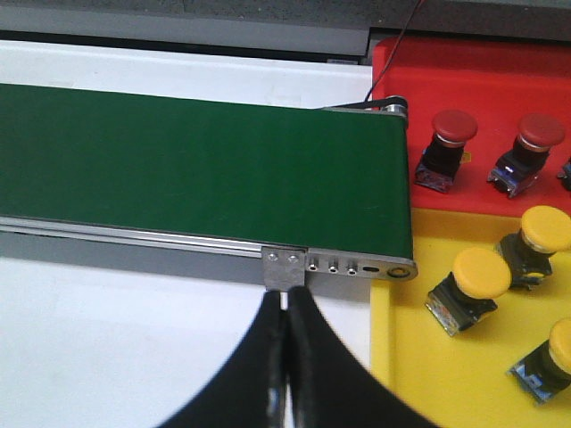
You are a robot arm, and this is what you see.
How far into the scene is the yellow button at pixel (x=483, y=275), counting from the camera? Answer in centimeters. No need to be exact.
~29 cm.

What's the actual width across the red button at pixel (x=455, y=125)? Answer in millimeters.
~36 mm.

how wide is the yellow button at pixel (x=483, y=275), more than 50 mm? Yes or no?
No.

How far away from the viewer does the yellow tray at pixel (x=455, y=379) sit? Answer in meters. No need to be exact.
~0.32 m.

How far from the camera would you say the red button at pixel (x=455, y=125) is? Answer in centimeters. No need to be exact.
~38 cm.

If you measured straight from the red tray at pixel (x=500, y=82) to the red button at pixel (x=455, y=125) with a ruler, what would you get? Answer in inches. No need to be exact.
~8 in.

